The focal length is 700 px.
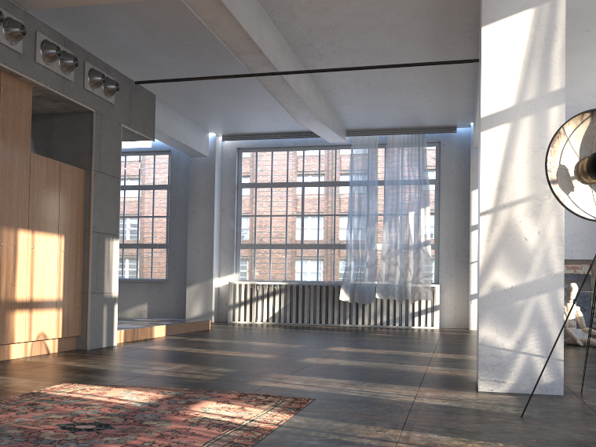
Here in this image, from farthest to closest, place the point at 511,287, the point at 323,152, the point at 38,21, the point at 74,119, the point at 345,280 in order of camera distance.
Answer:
the point at 323,152, the point at 345,280, the point at 74,119, the point at 38,21, the point at 511,287

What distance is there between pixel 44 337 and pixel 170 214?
8.34m

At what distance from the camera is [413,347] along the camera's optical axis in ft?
29.1

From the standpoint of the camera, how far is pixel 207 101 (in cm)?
1227

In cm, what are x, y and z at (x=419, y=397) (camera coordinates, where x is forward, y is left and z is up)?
(466, -83, -118)

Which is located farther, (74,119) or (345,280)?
(345,280)

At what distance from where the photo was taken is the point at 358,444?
3.21 m

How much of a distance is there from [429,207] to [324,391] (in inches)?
369

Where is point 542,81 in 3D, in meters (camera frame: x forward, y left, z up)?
(5.14, -1.78, 1.03)

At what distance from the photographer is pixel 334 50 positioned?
9.61m

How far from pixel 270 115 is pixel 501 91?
8.26 meters

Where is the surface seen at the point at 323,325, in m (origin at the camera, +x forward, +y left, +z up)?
(13.95, -0.52, -2.06)

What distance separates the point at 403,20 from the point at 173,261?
8.42m

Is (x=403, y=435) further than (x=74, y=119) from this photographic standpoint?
No

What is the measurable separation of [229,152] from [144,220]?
2.44 meters

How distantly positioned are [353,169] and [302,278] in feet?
8.14

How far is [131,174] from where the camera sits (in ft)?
51.1

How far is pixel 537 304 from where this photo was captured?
16.4ft

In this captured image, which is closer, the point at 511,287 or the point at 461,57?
the point at 511,287

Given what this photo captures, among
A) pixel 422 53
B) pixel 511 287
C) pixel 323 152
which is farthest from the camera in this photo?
pixel 323 152

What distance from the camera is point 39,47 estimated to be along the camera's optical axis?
6953 millimetres

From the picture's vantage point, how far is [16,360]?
21.3 feet

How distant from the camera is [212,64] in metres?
10.2
